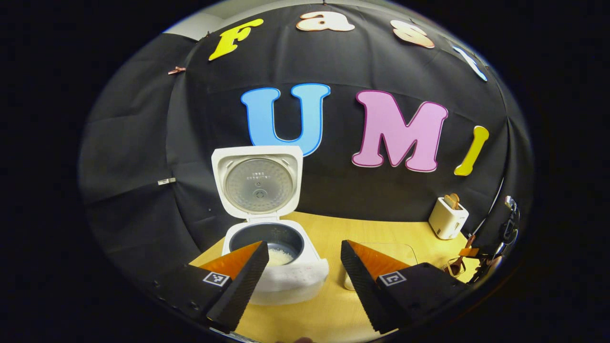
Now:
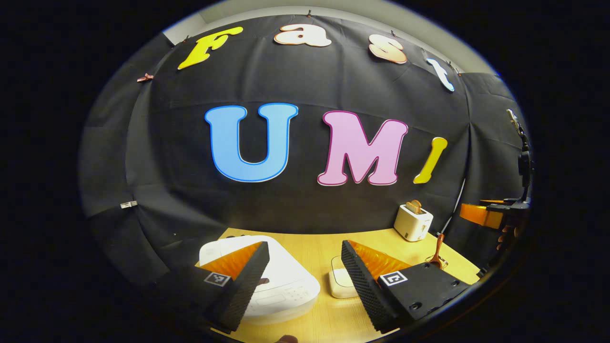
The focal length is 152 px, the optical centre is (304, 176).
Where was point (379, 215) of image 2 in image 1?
[416, 205]
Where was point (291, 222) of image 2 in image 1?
[324, 203]
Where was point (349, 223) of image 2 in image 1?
[384, 211]
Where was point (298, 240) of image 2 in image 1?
[328, 224]
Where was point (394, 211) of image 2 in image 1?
[431, 203]
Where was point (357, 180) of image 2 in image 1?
[394, 163]
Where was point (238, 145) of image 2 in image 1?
[274, 124]
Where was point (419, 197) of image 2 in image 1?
[458, 191]
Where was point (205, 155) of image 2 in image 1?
[242, 134]
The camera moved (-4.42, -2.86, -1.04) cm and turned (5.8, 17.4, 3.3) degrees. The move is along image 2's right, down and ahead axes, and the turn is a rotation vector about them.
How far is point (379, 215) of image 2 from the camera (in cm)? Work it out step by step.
Match in image 1: (416, 205)
Lens distortion: too large to triangulate
Estimated depth ~ 67.6 cm
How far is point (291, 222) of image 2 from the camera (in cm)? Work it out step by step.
Match in image 1: (324, 203)
Lens distortion: too large to triangulate
Estimated depth ~ 65.5 cm
